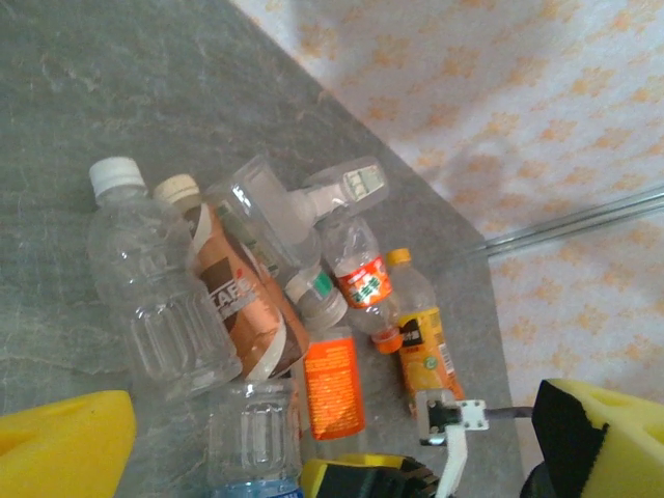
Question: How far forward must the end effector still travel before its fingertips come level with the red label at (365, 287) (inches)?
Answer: Roughly 11.6 inches.

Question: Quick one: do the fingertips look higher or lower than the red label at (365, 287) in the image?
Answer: Lower.

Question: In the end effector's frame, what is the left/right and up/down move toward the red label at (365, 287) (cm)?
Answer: Right: 3.4 centimeters; down: 14.7 centimeters.

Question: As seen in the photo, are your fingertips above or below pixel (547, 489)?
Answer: Above.

